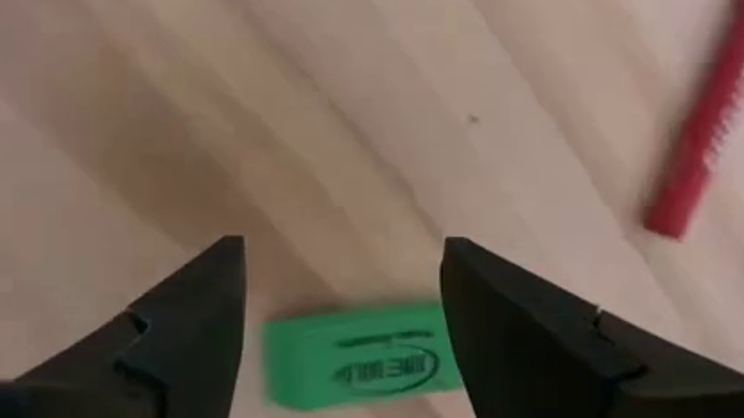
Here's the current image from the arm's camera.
Operator: If the red crayon located at (735, 60) is the target, is a leftward correction in the camera view the wrong move?
Robot: Yes
Operator: Suppose the image is mirrored top-to-bottom; is the red crayon located at (735, 60) then positioned lower in it than the green eraser located at (357, 359)?
Robot: Yes
Operator: If the green eraser located at (357, 359) and the red crayon located at (735, 60) were packed in a box in reverse order from how the photo shows them, which side would the green eraser located at (357, 359) be on, right or left?
Robot: Right
